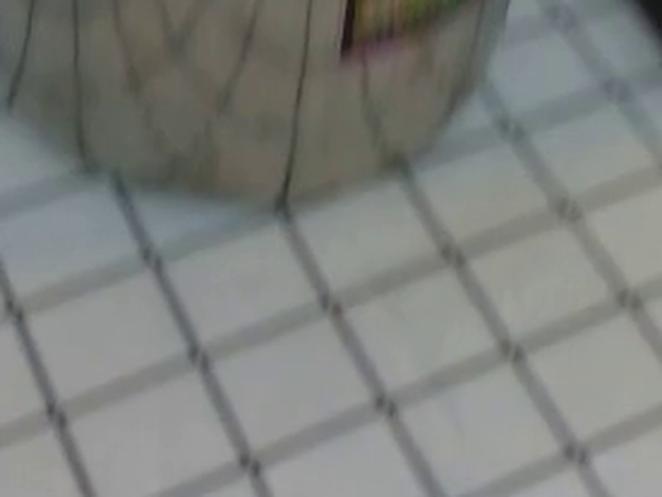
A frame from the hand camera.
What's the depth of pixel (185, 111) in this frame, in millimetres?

The camera is 483 millimetres from pixel (185, 111).

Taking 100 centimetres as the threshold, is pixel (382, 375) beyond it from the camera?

No.

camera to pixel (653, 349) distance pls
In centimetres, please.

49.8 centimetres or so.

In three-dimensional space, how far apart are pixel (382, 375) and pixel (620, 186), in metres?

Estimated: 0.126 metres.

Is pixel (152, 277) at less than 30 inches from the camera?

Yes.

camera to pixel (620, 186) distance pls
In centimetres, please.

The depth is 54.1 centimetres.

